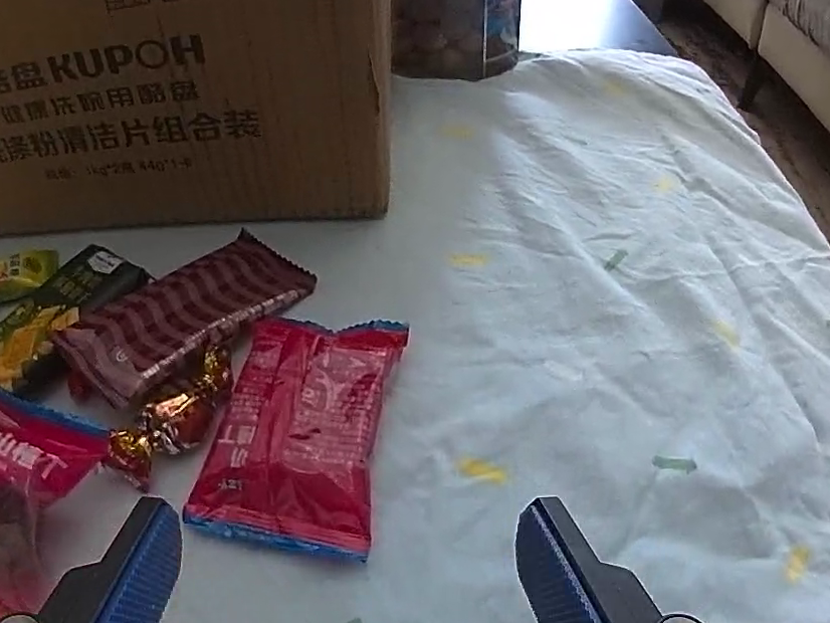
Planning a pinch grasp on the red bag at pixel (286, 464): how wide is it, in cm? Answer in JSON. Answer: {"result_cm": 4.7}
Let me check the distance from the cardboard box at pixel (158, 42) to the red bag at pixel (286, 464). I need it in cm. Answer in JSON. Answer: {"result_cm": 15.4}
